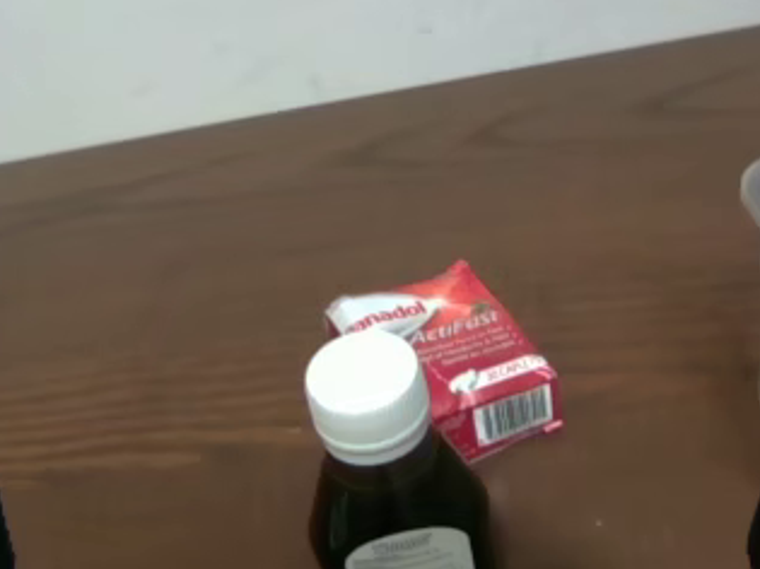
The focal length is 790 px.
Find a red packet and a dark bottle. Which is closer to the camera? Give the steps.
Red packet: pixel (490, 377), depth ≈ 29.4 cm
Dark bottle: pixel (399, 509), depth ≈ 20.6 cm
Comparison: 20.6 < 29.4
Closer: dark bottle
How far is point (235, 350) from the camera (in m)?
0.389
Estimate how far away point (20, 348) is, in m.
0.427
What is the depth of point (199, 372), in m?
0.380
